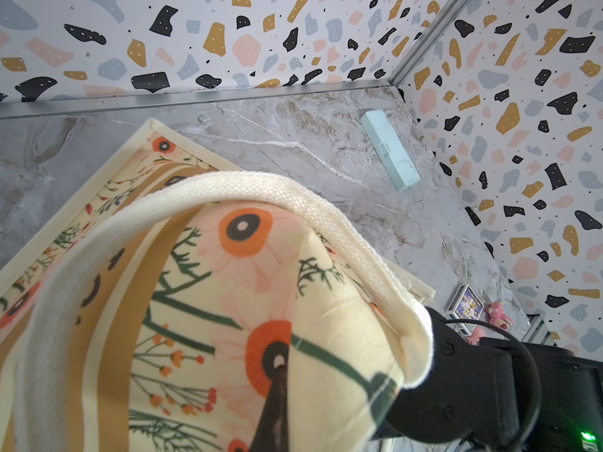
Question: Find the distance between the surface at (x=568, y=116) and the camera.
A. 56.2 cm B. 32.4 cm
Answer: A.

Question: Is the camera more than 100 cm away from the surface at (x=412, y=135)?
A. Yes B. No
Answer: B.

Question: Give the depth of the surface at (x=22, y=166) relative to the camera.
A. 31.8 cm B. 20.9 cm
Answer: A.

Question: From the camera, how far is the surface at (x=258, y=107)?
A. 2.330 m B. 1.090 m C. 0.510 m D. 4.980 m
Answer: C.

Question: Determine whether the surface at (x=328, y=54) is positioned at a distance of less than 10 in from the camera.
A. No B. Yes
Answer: A.

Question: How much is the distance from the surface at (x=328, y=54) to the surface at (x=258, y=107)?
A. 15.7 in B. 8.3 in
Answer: B.

